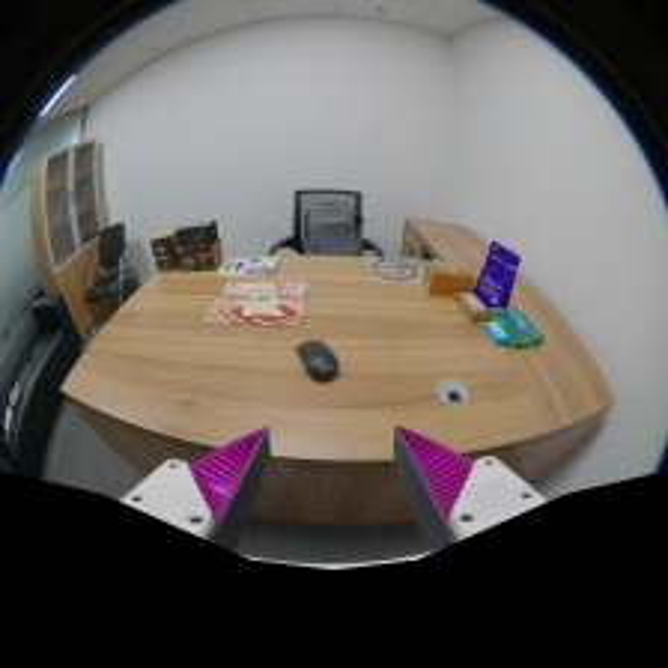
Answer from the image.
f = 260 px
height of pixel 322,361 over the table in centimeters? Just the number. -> 2.8
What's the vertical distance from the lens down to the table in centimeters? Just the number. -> 37.1
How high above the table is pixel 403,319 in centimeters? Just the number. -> 0.0
